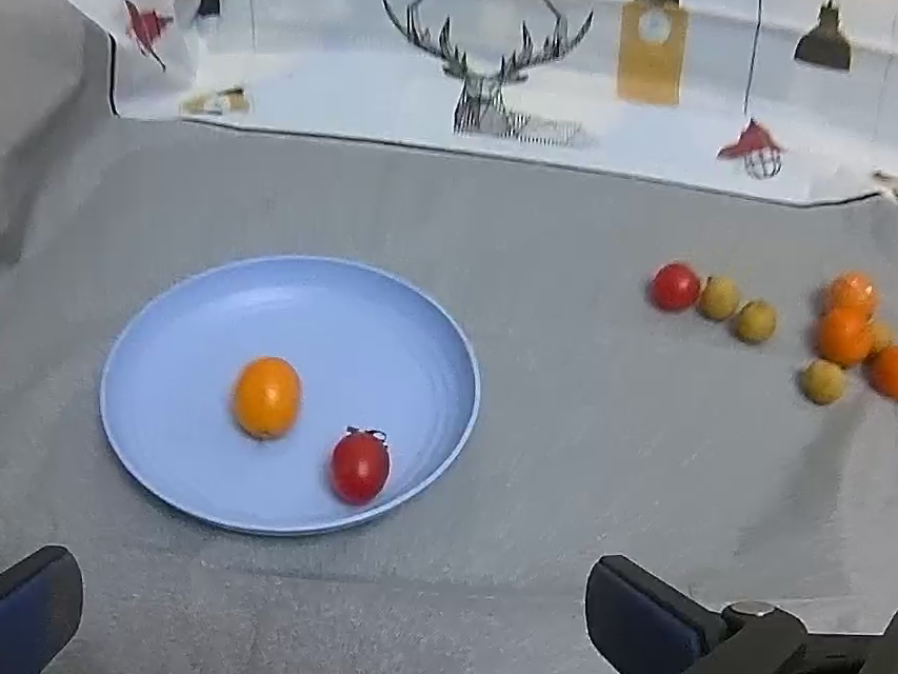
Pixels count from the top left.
Q1. Sliding the orange kumquat straight sideways out of the frame, which way is the shorter trip, right or left?
[A] right [B] left
A1. [B] left

Q2. Between saying the orange kumquat is on the photo's right and saying it is on the photo's left, which is the mistake, the first or the second?
[A] the first [B] the second
A2. [A] the first

